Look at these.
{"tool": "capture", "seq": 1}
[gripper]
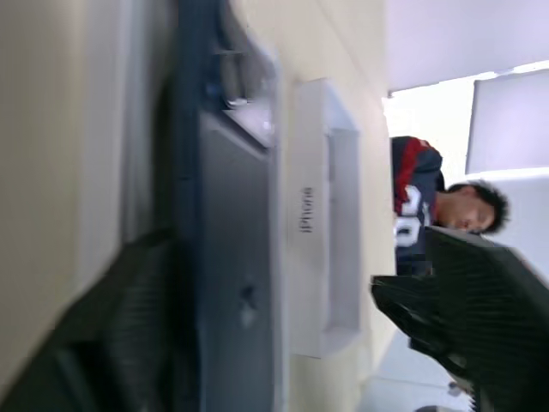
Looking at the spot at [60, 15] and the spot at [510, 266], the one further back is the spot at [60, 15].
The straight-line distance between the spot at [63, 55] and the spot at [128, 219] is 5.0 cm.
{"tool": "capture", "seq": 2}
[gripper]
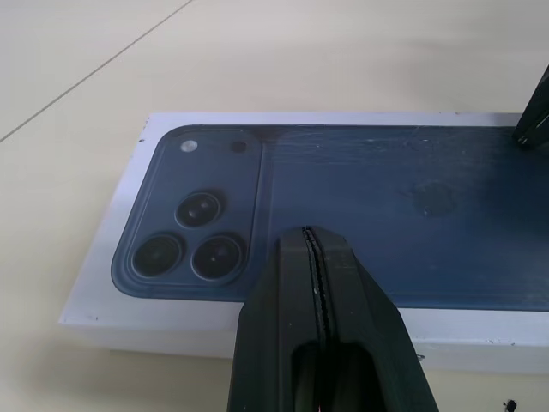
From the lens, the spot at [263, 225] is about 10.8 cm away.
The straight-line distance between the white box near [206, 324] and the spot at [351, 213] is 5.7 cm.
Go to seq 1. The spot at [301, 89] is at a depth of 24.4 cm.
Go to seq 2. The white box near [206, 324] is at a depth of 9.0 cm.
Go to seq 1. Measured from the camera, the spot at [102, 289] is 6.1 cm away.
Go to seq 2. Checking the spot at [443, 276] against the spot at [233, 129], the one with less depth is the spot at [443, 276].
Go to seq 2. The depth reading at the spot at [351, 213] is 11.2 cm.
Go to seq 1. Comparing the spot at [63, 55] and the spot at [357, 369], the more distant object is the spot at [357, 369].
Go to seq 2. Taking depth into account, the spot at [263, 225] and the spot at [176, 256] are 2.8 cm apart.
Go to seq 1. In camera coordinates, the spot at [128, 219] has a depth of 9.2 cm.
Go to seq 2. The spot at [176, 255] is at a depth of 10.3 cm.
